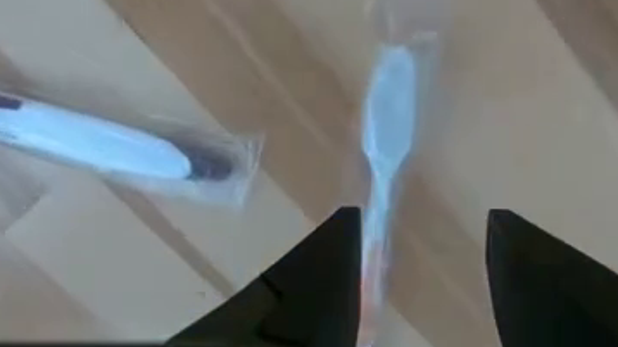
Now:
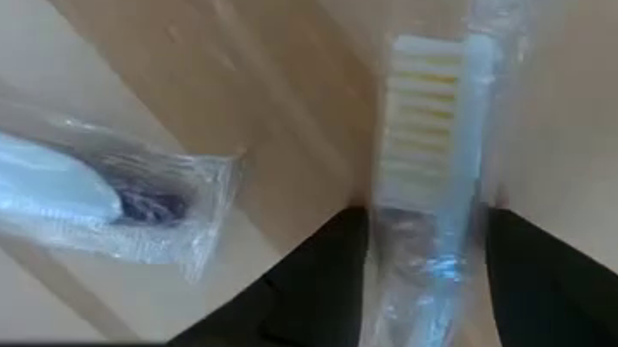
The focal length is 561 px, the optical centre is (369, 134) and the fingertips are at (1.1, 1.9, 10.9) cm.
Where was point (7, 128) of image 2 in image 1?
[122, 121]
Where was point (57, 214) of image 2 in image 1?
[152, 173]
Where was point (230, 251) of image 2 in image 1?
[258, 194]
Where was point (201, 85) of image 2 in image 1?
[238, 95]
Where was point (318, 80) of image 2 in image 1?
[307, 89]
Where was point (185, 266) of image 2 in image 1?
[231, 204]
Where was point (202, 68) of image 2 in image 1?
[238, 85]
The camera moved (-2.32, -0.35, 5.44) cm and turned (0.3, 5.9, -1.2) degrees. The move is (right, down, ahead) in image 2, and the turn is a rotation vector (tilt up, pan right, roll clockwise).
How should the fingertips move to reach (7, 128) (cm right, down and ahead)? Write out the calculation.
Same point in image 1: (122, 121)
Lens distortion: small
Without the rotation = (122, 121) rotated by (-0.3, -5.9, 1.2) degrees = (50, 117)
Parallax in x = 50 − 7 = 43 px
Pixels from centre = 50 − 369 = -319 px
Depth = (focal length × move right − pixels from centre × move ahead) / parallax = (561 × (-2.32) − (-319) × 5.44) / 43 = (-1301.52 − (-1735.36)) / 43 = 433.84 / 43 = 10.1 cm
Right of the camera = (x − centre x) × depth / focal length = (7 − 369) × 10.1 / 561 = -6.5 cm
Down from the camera = (y − centre y) × depth / focal length = (128 − 134) × 10.1 / 561 = -0.1 cm
Offset = (right, down, depth) − fingertips = (-6.5, -0.1, 10.1) − (1.1, 1.9, 10.9) = (-7.6, -2.0, -0.8) cm
Between the fingers? no
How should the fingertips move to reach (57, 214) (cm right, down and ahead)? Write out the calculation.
Same point in image 1: (152, 173)
Lens distortion: small
Without the rotation = (152, 173) rotated by (-0.3, -5.9, 1.2) degrees = (82, 172)
Parallax in y = 172 − 214 = -42 px
Pixels from centre = 172 − 134 = 38 px
Depth = (focal length × move down − pixels from centre × move ahead) / parallax = (561 × (-0.35) − 38 × 5.44) / (-42) = (-196.35 − 206.72) / (-42) = -403.07 / (-42) = 9.6 cm
Right of the camera = (x − centre x) × depth / focal length = (57 − 369) × 9.6 / 561 = -5.3 cm
Down from the camera = (y − centre y) × depth / focal length = (214 − 134) × 9.6 / 561 = 1.4 cm
Offset = (right, down, depth) − fingertips = (-5.3, 1.4, 9.6) − (1.1, 1.9, 10.9) = (-6.4, -0.5, -1.3) cm
Between the fingers? no
